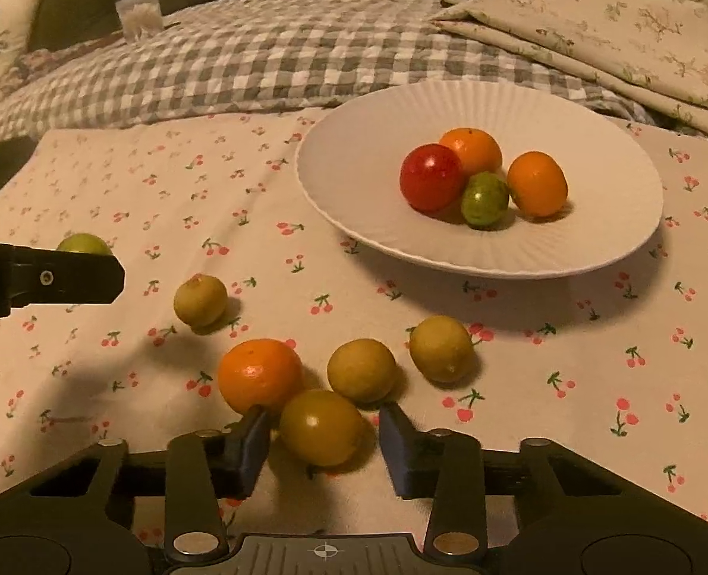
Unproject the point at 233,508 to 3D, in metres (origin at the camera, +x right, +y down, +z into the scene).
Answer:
(-0.045, 0.083, 0.148)

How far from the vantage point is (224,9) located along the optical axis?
0.683 m

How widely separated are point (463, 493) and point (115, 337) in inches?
8.34

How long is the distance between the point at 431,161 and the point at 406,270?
6.1 centimetres

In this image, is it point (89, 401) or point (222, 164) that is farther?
point (222, 164)

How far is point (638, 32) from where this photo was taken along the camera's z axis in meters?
0.360

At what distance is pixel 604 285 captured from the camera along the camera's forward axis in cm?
20.7

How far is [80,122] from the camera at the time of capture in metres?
0.462

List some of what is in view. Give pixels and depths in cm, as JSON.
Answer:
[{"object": "yellow-green fruit", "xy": [321, 426], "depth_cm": 15.1}, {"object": "red tomato", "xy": [431, 176], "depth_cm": 23.0}, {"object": "white plate", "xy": [356, 182], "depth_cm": 25.4}]

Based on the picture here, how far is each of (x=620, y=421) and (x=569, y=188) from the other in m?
0.148

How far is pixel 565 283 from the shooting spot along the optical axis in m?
0.211

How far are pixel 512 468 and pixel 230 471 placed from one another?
0.061m

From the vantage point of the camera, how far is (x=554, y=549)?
5.2 cm

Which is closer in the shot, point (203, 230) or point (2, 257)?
point (2, 257)

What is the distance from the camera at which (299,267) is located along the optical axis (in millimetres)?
240

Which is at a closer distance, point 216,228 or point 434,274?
point 434,274

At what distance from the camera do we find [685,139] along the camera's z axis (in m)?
0.269

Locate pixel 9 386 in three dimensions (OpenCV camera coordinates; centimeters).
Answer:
(-20.5, 5.7, 20.1)
